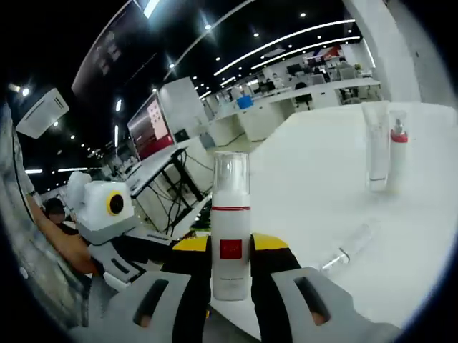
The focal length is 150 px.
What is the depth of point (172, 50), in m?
2.52
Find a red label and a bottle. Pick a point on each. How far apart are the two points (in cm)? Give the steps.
Red label: pixel (231, 246), depth ≈ 9.7 cm
Bottle: pixel (231, 230), depth ≈ 9.9 cm
Offset in the image plane ≈ 1.2 cm
Depth offset = 9.9 - 9.7 = 0.2 cm
Total distance = sqrt(offset in the image plane^2 + depth offset^2) = sqrt(1.2^2 + 0.2^2) = 1.2 cm
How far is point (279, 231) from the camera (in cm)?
27.0
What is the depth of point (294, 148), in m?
0.54
